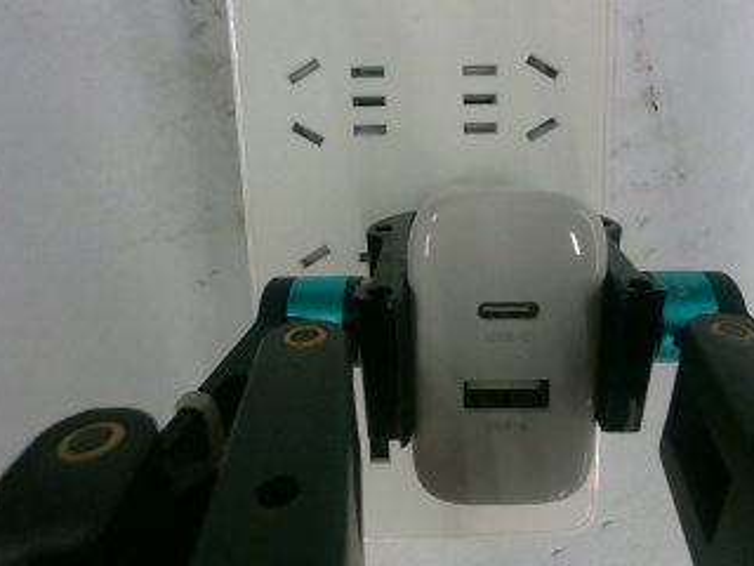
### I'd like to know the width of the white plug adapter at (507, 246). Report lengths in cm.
3.2 cm

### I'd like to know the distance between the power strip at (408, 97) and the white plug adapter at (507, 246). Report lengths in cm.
4.9 cm

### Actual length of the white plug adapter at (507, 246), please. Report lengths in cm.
5.9 cm

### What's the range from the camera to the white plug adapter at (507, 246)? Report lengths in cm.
8.9 cm

